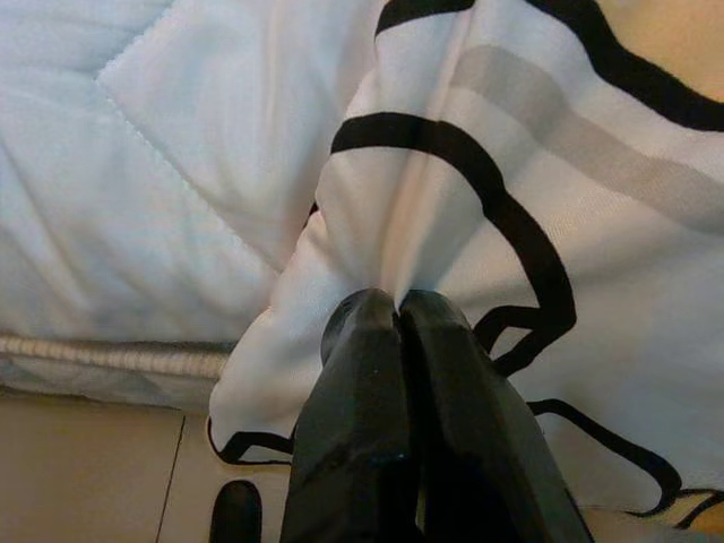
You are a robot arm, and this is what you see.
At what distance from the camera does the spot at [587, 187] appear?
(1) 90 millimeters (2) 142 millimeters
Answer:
(1)
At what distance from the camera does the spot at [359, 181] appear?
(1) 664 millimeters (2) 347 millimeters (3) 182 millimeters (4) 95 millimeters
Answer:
(4)
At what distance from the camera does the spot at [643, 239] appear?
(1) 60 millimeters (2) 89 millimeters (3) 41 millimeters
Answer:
(2)
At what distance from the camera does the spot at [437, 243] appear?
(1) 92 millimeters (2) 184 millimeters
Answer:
(1)
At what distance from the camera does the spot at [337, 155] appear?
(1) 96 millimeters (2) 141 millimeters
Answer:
(1)
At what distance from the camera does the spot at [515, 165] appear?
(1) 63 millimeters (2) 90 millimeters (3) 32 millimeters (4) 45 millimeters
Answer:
(2)
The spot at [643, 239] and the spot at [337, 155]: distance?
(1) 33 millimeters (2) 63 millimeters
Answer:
(2)
